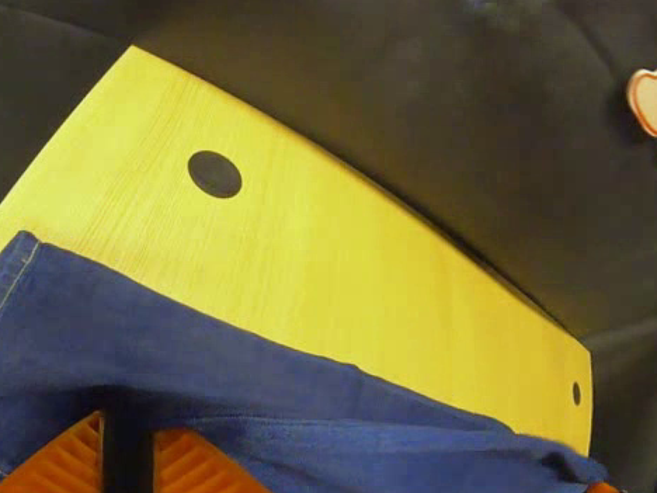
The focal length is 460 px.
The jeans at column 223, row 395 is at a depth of 26 cm.
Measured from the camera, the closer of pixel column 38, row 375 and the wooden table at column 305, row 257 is pixel column 38, row 375.
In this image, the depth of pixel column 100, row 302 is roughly 23 cm.
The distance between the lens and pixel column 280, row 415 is 29 cm.
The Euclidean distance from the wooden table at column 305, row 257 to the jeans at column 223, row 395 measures 16 cm.
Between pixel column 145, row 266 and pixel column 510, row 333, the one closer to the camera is pixel column 145, row 266.
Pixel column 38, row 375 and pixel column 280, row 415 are 16 cm apart.
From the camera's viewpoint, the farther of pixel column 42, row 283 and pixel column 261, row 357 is pixel column 261, row 357.
